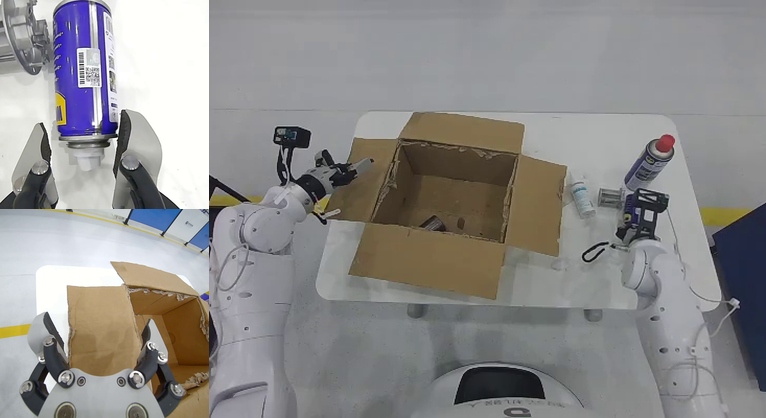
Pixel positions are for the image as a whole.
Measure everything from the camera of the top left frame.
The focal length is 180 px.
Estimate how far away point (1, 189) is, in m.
0.154
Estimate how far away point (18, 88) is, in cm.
15.8
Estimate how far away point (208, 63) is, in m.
0.159
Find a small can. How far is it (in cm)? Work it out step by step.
Pixel: (83, 74)
Edges: (55, 84), (115, 82)
Size in pixels = sqrt((115 - 55)**2 + (84 - 82)**2) = 60 px
Actual size ~ 4.0 cm
Distance from the camera = focal length * actual size / size in pixels = 180 * 4.0 / 60 = 12.0 cm
